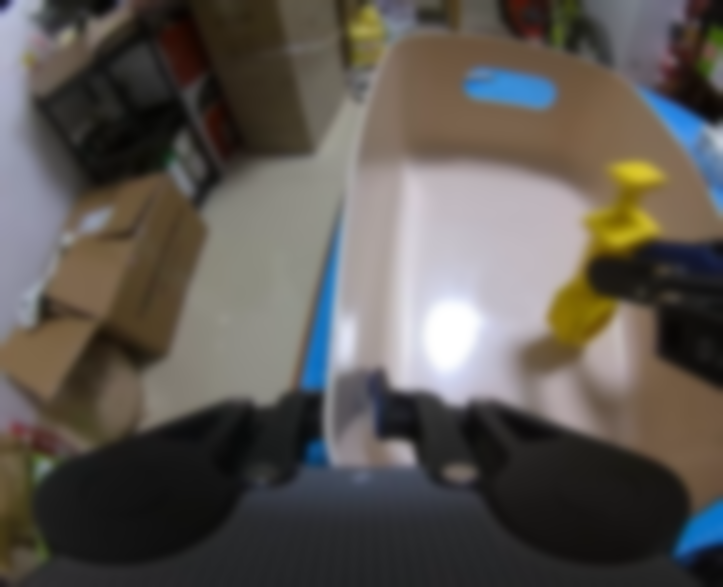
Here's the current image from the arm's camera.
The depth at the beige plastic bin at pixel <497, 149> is 26.7 cm.
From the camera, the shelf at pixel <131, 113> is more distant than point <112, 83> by 11.9 cm.
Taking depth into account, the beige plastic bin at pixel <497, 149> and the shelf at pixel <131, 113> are 79.5 cm apart.
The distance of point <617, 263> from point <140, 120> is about 92.7 cm.
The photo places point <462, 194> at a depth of 25.9 cm.
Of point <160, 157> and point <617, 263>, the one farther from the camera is point <160, 157>.
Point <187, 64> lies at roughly 64.1 cm from the camera.
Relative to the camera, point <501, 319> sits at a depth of 20.8 cm.
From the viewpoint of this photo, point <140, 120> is 61.0 cm away.
